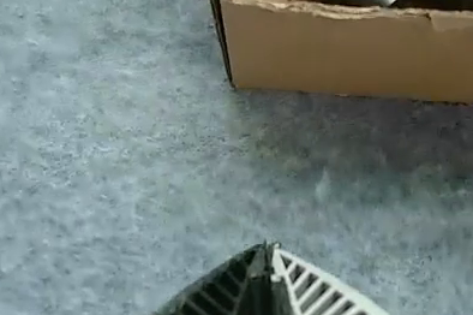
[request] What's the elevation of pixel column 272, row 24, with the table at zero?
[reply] 4.0 cm
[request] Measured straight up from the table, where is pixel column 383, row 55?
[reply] 2.8 cm
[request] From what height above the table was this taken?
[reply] 16.4 cm
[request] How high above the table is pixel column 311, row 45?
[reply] 3.1 cm
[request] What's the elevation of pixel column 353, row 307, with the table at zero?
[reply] 5.7 cm
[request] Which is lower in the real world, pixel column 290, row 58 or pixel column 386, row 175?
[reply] Pixel column 386, row 175
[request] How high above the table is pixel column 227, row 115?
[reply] 0.0 cm
